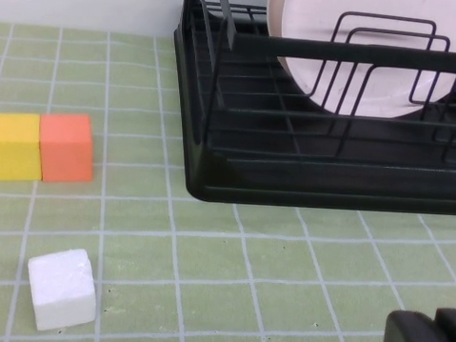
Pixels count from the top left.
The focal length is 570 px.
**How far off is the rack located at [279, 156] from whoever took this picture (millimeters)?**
The depth is 423 mm.

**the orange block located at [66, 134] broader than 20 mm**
Yes.

